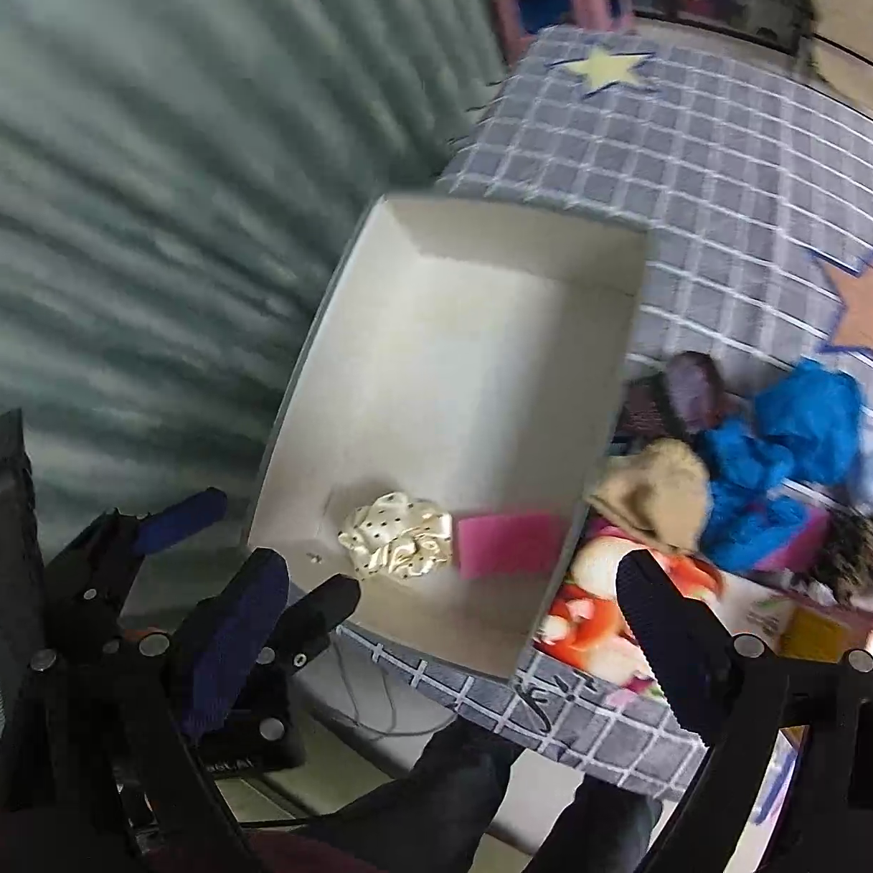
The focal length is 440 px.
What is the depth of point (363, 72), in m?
0.636
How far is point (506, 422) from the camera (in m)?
0.335
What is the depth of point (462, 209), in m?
0.286
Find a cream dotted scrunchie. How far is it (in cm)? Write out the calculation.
Pixel: (396, 536)
Edges: (337, 536), (452, 536)
Size in pixels = 452 − 337 = 115 px
Physical size ≈ 8.2 cm
Distance from the camera = focal length × physical size / size in pixels = 440 × 8.2 / 115 = 31.4 cm
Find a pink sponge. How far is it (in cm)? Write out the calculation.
Pixel: (506, 543)
Edges: (510, 512), (512, 575)
Size in pixels = √((512 − 510)² + (575 − 512)²) = 63 px
Physical size ≈ 4.4 cm
Distance from the camera = focal length × physical size / size in pixels = 440 × 4.4 / 63 = 30.7 cm
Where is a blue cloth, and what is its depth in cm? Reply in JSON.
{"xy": [784, 442], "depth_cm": 23.6}
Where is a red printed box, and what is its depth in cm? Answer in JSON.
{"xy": [597, 623], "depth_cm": 23.1}
